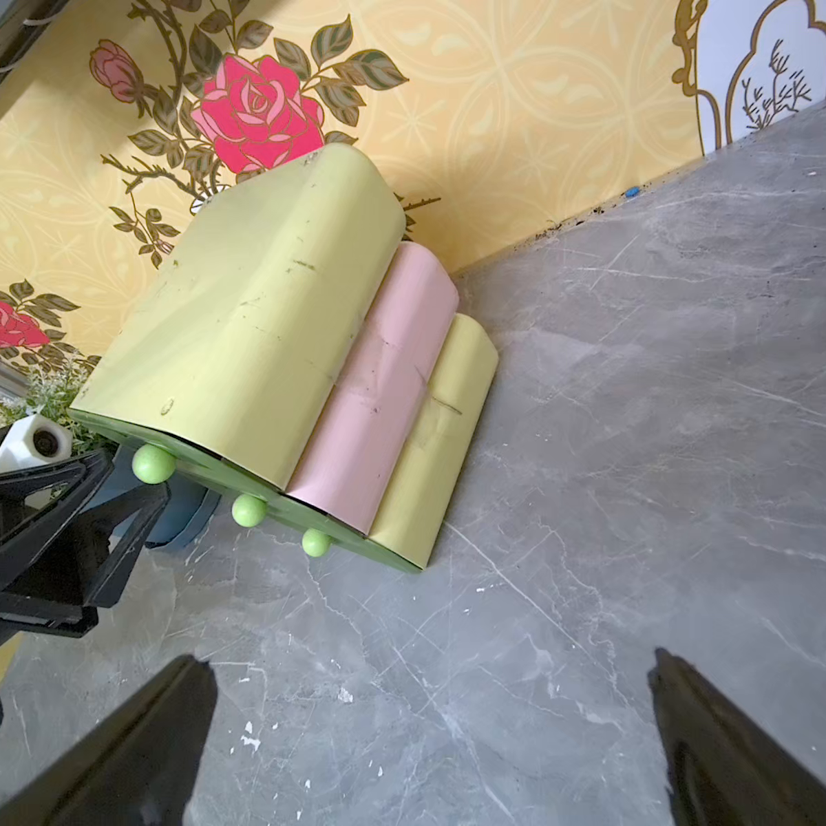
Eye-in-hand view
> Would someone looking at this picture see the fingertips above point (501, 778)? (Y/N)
Y
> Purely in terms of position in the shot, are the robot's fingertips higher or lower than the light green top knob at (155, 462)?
lower
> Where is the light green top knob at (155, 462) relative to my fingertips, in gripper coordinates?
left by 0.162 m / down by 0.063 m / forward by 0.178 m
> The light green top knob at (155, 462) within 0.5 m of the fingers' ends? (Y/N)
Y
